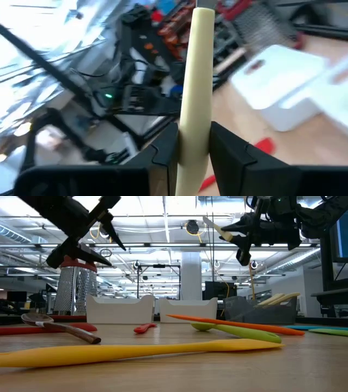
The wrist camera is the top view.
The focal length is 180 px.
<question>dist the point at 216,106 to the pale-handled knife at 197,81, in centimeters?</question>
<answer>Best guess: 52.5 centimeters.</answer>
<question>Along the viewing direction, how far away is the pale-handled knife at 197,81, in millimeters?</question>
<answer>97 millimeters from the camera.</answer>
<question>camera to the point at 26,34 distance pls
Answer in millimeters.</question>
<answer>3082 millimeters, roughly.</answer>
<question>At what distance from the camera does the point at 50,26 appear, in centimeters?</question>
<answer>320.4 centimeters from the camera.</answer>
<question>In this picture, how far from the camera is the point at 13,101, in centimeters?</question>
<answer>I'd estimate 340.0 centimeters.</answer>
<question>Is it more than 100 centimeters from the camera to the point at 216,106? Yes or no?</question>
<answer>No</answer>
